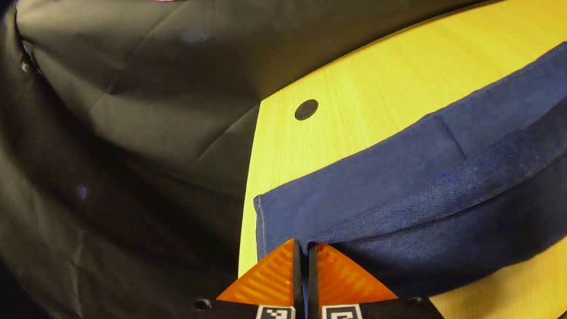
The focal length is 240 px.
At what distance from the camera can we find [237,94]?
0.575 m

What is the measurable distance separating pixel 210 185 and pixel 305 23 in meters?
0.664

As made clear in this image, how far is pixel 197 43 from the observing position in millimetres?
423

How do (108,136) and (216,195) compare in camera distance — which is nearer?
(108,136)

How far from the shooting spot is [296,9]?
1.211 ft

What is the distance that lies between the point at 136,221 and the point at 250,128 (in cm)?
46.1

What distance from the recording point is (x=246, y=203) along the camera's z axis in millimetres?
412

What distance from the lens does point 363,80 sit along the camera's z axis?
40.7cm

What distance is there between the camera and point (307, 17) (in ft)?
1.270

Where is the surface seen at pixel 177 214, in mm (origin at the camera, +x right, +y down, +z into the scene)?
(-330, 195, 652)

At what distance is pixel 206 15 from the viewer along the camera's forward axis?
36.4cm

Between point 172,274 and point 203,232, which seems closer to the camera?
point 172,274

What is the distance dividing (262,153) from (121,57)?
44.0cm

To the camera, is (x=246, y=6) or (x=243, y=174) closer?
(x=246, y=6)

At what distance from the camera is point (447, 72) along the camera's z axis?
0.939 ft

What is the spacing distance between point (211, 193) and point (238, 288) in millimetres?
759

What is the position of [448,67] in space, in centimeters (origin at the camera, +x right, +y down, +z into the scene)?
(27.4, -17.6, 29.1)

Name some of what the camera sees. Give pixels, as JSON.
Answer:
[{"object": "jeans", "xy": [462, 187]}]
